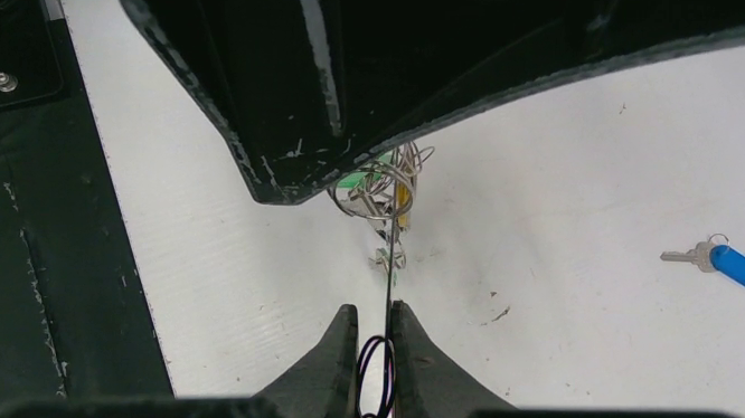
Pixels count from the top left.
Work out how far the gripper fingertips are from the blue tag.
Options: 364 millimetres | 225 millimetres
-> 364 millimetres
